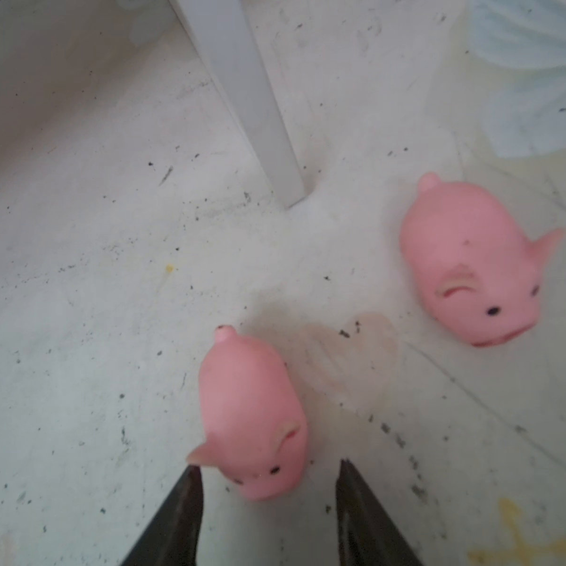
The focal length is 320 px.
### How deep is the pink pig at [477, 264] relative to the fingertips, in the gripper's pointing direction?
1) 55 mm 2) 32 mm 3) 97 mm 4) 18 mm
4) 18 mm

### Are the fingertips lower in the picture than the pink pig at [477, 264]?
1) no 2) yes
2) yes

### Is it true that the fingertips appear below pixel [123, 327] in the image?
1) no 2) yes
2) yes

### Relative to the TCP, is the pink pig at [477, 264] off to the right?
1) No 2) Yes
2) Yes

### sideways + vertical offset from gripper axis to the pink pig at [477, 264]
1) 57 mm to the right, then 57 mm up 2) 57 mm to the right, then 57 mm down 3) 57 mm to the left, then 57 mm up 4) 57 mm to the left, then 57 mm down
1) 57 mm to the right, then 57 mm up

